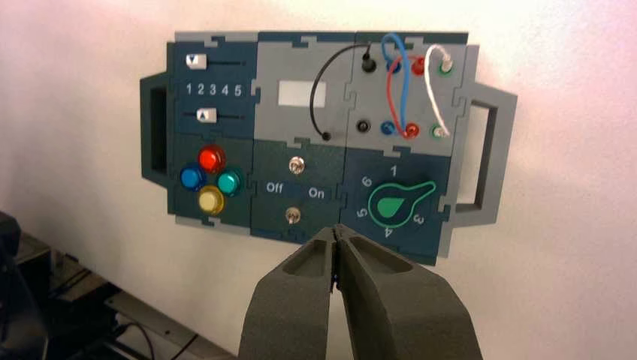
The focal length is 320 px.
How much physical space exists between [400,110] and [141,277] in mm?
483

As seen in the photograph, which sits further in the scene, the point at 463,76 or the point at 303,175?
the point at 303,175

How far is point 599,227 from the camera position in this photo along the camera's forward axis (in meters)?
0.35

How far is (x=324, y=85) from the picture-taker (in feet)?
1.03

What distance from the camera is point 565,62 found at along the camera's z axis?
33.3cm

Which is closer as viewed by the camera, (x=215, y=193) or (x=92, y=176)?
(x=215, y=193)

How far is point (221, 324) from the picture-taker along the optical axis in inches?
19.35

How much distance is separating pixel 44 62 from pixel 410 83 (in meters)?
0.57

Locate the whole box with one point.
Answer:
(297, 193)

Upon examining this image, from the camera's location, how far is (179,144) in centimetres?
36.5

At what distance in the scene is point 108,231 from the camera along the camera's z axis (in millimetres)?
523

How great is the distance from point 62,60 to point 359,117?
494 millimetres

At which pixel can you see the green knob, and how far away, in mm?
[391, 206], 294 mm

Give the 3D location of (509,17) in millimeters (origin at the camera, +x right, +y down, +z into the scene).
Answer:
(207, -173, 340)

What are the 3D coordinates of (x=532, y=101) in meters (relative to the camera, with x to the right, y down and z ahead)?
(0.235, -0.084, 0.345)

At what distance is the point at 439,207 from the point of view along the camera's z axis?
0.30m

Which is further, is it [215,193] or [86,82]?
[86,82]

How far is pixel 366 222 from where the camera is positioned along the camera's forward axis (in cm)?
32.3

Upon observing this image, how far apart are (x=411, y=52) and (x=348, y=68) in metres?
0.06
